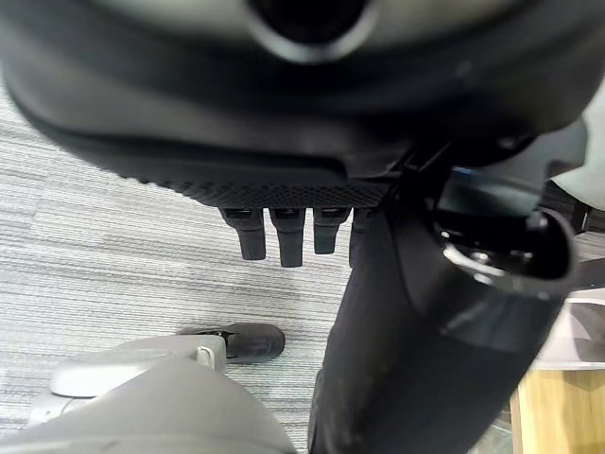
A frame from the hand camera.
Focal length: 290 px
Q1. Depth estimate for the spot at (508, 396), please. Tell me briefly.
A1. The depth is 5.9 centimetres.

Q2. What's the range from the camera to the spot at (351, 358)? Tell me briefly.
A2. Its depth is about 7.5 centimetres.

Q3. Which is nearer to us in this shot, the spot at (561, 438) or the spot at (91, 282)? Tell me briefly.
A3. The spot at (561, 438), I think.

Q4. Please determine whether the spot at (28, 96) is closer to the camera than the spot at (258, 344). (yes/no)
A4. yes

